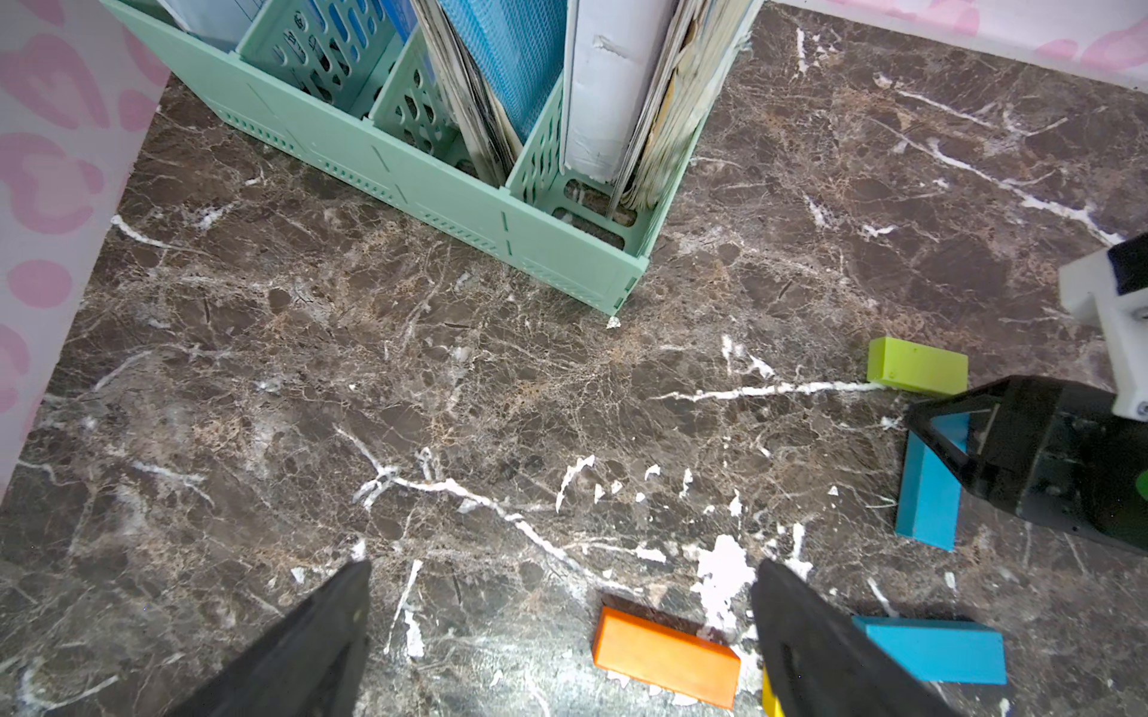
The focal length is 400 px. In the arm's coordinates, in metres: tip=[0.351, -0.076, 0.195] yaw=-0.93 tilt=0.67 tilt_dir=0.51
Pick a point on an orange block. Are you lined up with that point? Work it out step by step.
Orange block: pixel (665, 657)
Where the gripper would land if lowered vertically: (534, 492)
Gap right in the picture: about 0.082 m
Gap up in the picture: about -0.094 m
Picture right, in the arm's axes = (cos(yaw), sin(yaw)) = (cos(-0.93), sin(-0.93)) = (0.598, -0.802)
Picture up, in the arm's axes = (-sin(yaw), cos(yaw)) = (0.802, 0.598)
Move = gap right * picture right + gap up * picture up = 0.082 * (0.598, -0.802) + (-0.094) * (0.802, 0.598) = (-0.026, -0.122) m
Target = tip + move = (0.351, -0.076) + (-0.026, -0.122) = (0.325, -0.198) m
Distance to move = sqrt((-0.026)^2 + (-0.122)^2) = 0.125 m
Lined up (within 0.02 m)? 0.125 >= 0.02, so no
